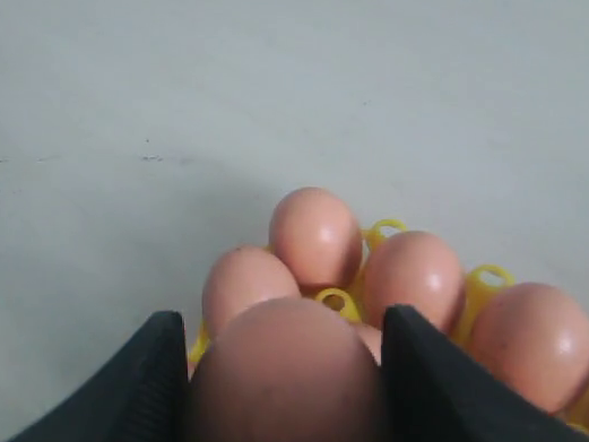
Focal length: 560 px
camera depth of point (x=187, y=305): 30.1 centimeters
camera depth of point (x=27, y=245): 33.9 centimeters
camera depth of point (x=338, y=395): 9.6 centimeters
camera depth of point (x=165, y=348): 10.1 centimeters
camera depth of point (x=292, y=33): 44.2 centimeters
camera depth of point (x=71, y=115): 41.0 centimeters
